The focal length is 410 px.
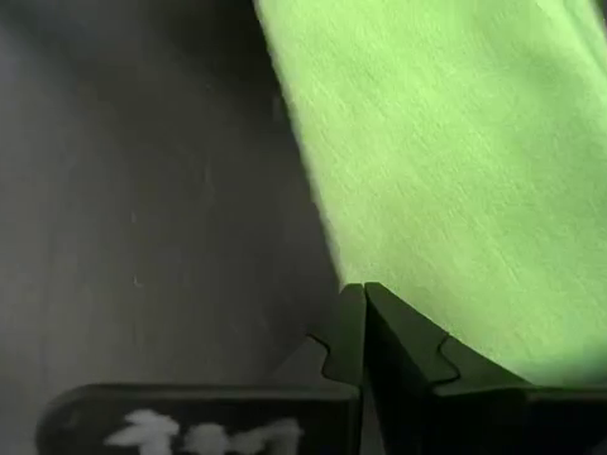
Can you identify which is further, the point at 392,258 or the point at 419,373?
the point at 392,258

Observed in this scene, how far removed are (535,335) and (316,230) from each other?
0.08m

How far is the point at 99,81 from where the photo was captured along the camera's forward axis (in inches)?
7.13

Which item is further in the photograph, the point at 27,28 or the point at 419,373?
the point at 27,28

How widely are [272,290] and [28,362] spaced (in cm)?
10.9

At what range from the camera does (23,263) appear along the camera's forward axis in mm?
178

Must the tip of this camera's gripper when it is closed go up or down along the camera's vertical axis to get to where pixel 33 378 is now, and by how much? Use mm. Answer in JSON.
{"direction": "down", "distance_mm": 42}

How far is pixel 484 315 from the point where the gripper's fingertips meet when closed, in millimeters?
38

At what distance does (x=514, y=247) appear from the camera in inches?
4.64

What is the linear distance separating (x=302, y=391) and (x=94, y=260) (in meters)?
0.16

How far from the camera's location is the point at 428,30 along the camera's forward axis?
0.443 ft

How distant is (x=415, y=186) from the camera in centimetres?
12.6

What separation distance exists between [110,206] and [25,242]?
0.04 metres

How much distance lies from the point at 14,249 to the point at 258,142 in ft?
0.38

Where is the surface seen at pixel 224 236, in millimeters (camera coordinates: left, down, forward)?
(29, 4, 155)

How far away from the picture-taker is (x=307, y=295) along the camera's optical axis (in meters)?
0.14

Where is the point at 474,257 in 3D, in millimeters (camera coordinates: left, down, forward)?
(-51, 9, 119)

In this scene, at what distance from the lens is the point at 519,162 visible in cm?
12.2

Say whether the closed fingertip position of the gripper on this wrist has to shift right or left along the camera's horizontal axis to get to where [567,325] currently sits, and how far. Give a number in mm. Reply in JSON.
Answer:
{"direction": "right", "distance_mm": 59}

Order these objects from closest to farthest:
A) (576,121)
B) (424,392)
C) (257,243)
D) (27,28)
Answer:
(424,392) < (576,121) < (257,243) < (27,28)

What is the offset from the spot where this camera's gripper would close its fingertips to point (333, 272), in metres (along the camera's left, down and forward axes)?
(0.005, -0.003, 0.034)

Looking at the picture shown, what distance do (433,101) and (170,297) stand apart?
0.12 metres

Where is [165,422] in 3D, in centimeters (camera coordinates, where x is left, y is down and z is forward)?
(1.2, 1.7, 3.6)

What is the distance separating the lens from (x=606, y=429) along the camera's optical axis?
0.112 ft

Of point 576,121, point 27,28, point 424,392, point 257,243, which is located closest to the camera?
point 424,392

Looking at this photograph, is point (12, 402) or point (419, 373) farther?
point (12, 402)

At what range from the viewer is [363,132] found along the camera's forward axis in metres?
0.13
